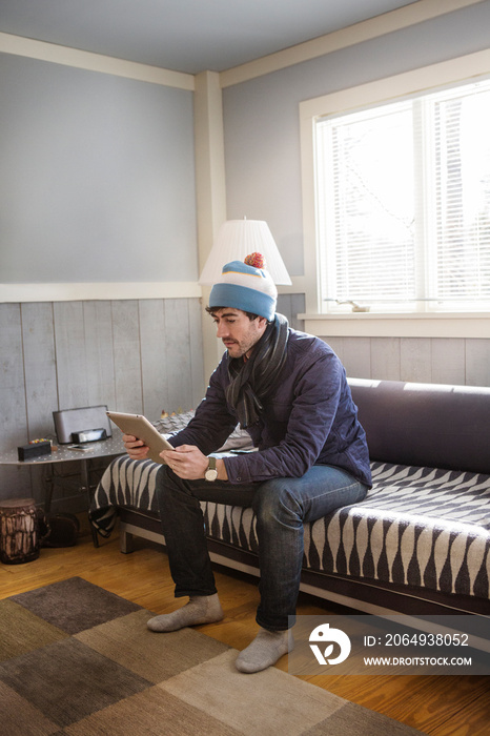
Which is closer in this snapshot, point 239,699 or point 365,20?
point 239,699

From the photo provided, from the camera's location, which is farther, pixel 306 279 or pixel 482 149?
pixel 306 279

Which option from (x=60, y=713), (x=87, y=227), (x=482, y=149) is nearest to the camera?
(x=60, y=713)

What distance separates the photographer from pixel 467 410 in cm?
267

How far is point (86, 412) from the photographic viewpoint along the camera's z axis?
3.53m

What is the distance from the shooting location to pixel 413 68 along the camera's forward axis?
128 inches

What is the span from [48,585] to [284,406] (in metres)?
1.27

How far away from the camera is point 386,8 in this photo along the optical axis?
327 centimetres

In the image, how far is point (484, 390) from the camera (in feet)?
8.85

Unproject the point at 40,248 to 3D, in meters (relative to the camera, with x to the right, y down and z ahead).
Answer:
(-1.04, -0.61, 3.57)

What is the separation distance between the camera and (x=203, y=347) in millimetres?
4336

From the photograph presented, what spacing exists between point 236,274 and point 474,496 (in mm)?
1105

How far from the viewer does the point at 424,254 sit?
3330 mm

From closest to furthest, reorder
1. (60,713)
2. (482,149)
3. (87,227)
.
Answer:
(60,713)
(482,149)
(87,227)

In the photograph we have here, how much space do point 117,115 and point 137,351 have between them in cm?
130

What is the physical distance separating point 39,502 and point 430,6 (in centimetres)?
303

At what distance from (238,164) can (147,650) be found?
2.86m

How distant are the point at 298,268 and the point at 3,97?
1.71m

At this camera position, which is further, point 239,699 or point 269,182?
point 269,182

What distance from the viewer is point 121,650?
2.20m

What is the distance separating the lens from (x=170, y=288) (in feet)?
13.5

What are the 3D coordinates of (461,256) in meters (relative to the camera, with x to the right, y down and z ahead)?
(0.99, -0.51, 3.21)

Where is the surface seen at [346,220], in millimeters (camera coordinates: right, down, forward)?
(528, -769, 3660)
